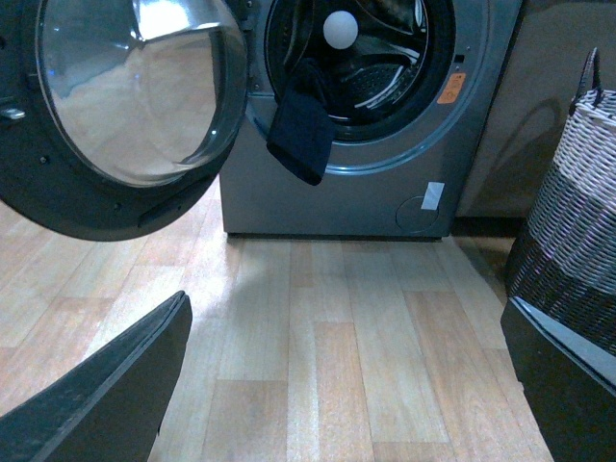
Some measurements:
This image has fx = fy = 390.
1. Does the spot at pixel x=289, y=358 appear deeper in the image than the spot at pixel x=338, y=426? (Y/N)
Y
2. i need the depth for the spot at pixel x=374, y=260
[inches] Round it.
About 40 inches.
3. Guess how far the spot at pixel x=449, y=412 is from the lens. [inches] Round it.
Roughly 26 inches from the viewpoint.
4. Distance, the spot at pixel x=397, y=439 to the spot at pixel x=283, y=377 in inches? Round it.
Close to 9 inches.
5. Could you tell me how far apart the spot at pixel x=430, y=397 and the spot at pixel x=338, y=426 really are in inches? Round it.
I get 7 inches.
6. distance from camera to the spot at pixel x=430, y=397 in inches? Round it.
Depth: 27 inches.
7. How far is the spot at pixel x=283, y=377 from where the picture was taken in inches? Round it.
Its depth is about 28 inches.
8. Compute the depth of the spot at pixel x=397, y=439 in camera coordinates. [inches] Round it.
It's roughly 24 inches from the lens.
